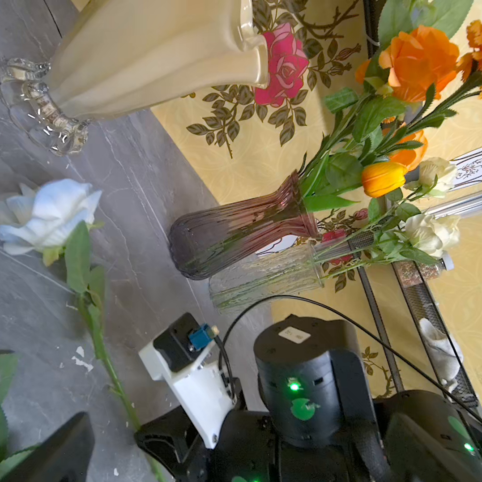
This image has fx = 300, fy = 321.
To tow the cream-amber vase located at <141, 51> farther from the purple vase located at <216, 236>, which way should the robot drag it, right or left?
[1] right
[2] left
[2]
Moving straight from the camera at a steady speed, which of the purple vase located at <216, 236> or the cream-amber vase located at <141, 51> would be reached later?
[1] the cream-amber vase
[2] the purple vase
[2]
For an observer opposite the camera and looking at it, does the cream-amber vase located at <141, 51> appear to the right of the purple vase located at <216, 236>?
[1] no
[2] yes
[2]
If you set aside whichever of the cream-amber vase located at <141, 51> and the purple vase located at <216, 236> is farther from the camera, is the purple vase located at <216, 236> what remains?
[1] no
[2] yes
[1]
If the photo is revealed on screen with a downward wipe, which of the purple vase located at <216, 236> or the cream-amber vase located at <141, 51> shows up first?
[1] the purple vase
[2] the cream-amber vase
[2]
